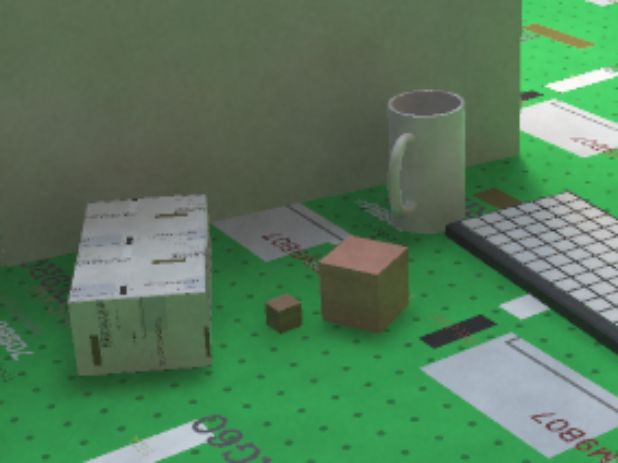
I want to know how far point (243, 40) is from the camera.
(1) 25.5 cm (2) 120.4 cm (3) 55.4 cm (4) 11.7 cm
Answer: 2
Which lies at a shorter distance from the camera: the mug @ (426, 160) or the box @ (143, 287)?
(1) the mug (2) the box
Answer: 2
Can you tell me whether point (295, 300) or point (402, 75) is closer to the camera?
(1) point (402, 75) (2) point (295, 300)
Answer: 2
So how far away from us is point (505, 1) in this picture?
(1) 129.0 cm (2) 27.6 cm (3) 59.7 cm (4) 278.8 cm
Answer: 1
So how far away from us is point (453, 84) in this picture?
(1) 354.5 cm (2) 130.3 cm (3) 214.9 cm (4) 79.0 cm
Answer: 2
